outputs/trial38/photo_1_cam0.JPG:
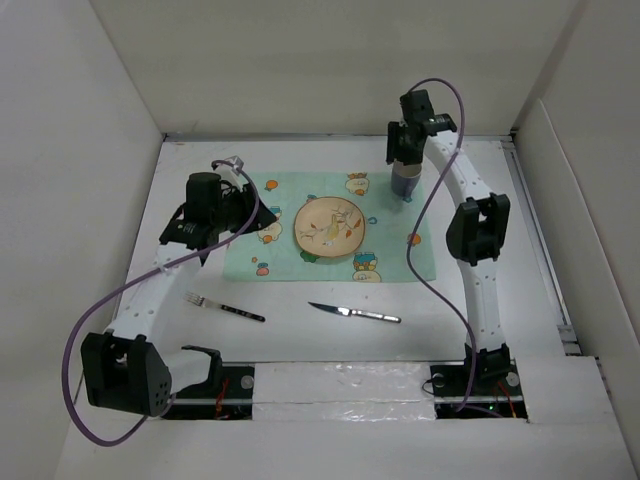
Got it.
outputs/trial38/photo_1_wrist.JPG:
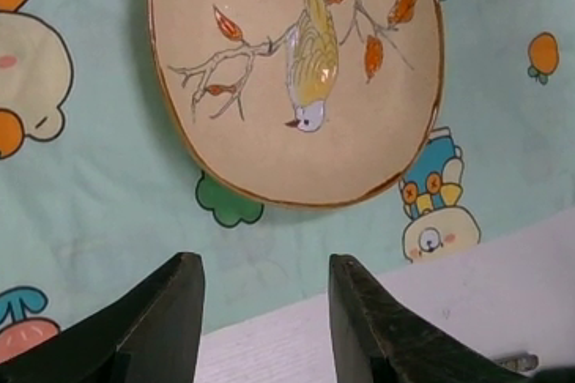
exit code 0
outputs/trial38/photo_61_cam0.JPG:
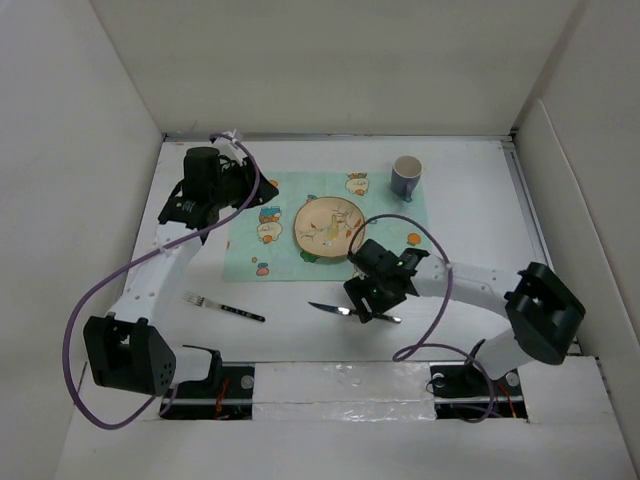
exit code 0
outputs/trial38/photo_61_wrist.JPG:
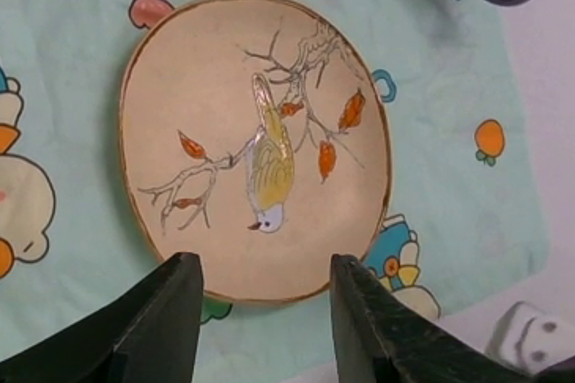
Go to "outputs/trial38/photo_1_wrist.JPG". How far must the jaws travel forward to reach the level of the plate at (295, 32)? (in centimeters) ~21.4 centimeters.
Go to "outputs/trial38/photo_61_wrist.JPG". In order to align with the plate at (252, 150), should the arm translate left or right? Left.
